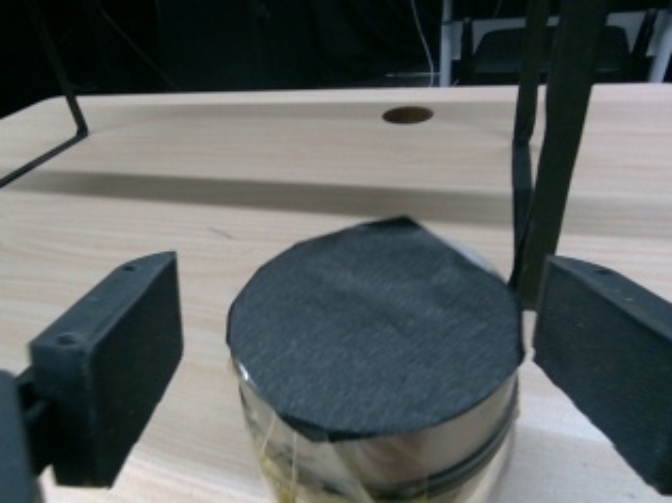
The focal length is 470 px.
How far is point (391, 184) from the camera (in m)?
0.34
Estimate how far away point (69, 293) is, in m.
0.28
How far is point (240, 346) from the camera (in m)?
0.08
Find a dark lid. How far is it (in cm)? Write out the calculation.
Position in the image: (376, 344)
Endpoints: (245, 375), (506, 288)
Apparent size = √((506 − 245)² + (375 − 288)²) = 275 px
Actual size ≈ 5.1 cm
Distance from the camera = focal length × actual size / apparent size = 470 × 5.1 / 275 = 8.7 cm
